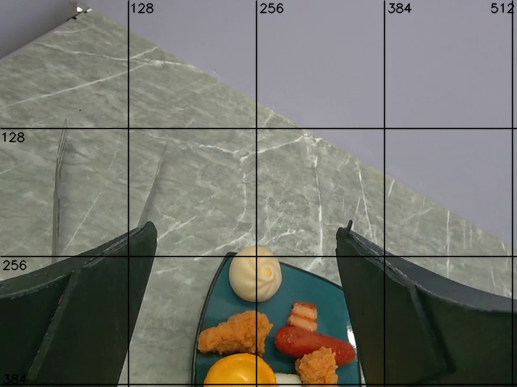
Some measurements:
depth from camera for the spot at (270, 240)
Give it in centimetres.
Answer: 41.4
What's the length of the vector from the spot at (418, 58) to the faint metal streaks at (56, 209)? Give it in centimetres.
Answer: 53.6
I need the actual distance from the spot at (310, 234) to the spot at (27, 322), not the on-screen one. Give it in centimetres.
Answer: 40.4
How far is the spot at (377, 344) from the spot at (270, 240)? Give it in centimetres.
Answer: 31.8
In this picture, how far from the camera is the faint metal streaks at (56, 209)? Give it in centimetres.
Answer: 31.6
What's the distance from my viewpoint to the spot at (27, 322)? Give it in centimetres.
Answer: 6.8
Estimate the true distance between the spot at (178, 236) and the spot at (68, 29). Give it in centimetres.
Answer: 36.6
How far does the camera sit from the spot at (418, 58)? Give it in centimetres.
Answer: 48.7
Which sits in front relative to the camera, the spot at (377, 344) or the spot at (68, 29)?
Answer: spot at (377, 344)
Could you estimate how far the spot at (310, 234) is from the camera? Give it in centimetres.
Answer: 45.1
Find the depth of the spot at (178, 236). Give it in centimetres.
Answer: 36.0
